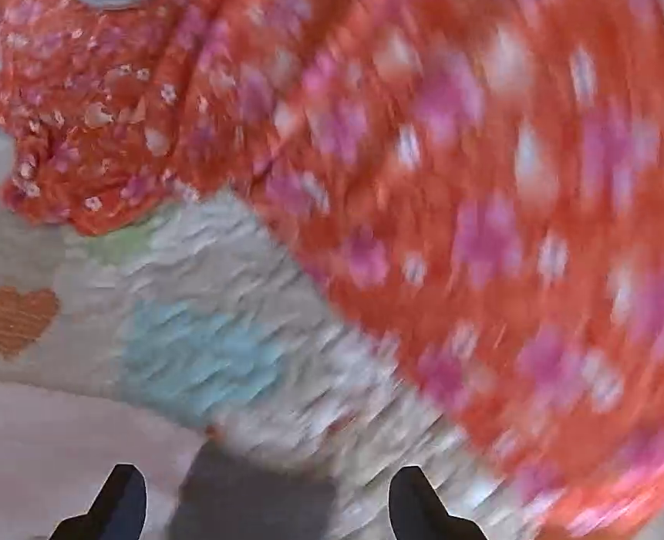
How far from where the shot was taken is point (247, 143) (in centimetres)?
26.7

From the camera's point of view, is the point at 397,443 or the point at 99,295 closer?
the point at 397,443

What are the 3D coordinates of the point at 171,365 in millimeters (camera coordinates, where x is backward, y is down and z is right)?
(-252, 52, -90)

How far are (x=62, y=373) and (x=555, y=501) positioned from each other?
283 mm

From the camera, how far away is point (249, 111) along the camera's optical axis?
0.258m

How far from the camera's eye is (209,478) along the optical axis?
0.216 metres

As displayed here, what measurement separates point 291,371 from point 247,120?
14.4 centimetres

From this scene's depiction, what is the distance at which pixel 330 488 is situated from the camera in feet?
0.722

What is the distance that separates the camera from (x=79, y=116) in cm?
32.9

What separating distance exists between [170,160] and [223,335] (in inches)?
4.94

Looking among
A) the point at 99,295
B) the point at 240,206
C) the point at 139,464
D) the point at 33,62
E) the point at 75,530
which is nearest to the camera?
the point at 75,530

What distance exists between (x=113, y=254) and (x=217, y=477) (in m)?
0.164

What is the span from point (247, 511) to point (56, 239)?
0.227 m

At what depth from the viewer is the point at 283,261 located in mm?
291

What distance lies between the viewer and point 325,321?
0.268m

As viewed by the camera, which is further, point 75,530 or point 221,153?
point 221,153

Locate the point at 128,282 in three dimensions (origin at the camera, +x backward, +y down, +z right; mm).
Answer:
(-282, 6, -128)

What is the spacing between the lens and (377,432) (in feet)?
0.777

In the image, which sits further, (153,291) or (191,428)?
(153,291)

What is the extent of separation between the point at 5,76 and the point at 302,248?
36.1 centimetres

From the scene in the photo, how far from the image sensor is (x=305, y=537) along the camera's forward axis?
20.5 cm

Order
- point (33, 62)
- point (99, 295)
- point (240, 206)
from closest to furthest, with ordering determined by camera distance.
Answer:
point (99, 295) → point (240, 206) → point (33, 62)

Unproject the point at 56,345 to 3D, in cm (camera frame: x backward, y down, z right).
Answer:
(-25.0, 4.2, -16.6)
